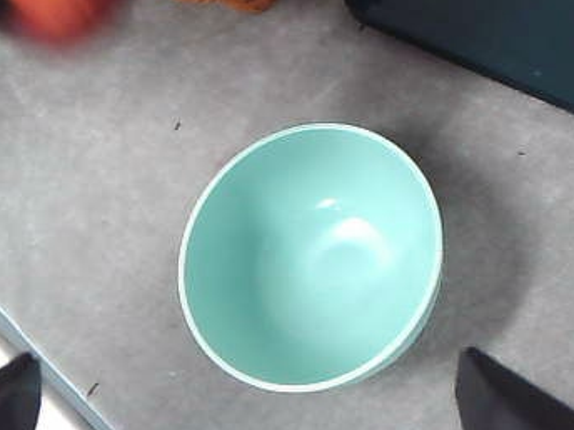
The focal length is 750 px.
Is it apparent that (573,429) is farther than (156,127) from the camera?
No

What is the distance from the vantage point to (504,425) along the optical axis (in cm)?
10.5

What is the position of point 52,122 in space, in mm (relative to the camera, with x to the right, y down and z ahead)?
(-154, -61, 487)

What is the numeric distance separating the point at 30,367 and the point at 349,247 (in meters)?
0.261

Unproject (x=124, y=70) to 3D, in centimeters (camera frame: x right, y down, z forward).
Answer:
(-10.5, -9.3, 47.7)

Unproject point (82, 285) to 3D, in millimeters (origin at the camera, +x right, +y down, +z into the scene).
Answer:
(-118, 41, 429)

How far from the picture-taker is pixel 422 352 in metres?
0.341

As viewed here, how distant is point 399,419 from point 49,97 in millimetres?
313

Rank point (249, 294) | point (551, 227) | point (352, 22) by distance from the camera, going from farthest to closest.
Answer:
point (352, 22) > point (249, 294) > point (551, 227)

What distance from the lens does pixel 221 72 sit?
1.462ft

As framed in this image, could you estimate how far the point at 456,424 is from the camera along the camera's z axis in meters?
0.325

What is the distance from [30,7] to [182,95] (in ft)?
0.908

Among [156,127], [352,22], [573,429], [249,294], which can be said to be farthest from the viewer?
[156,127]

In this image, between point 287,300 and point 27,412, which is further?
point 287,300

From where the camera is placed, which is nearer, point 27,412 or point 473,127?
point 27,412

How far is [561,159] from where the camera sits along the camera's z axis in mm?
346

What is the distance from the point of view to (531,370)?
320 millimetres

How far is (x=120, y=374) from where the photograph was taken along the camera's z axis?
15.65 inches

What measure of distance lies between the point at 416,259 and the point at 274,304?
2.91 inches

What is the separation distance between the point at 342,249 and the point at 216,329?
0.074 metres

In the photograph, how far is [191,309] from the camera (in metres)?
0.341

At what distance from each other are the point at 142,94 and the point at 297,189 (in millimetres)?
149

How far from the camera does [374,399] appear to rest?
34.2 cm
